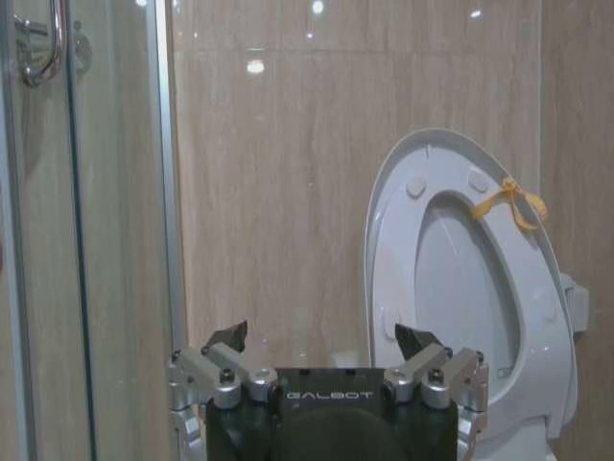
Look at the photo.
Q: Locate the raised lid with one point.
A: x=460, y=268
Q: Tell me the distance from the viewpoint to the surface at x=609, y=206. Round it. Use a full sentence.
A: The depth at the surface at x=609, y=206 is 0.72 metres.
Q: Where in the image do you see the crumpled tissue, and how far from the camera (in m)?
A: I'd need a view that shows the crumpled tissue, and this one doesn't.
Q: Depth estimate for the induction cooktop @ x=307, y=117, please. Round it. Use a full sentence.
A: No induction cooktop in view, so I can't say.
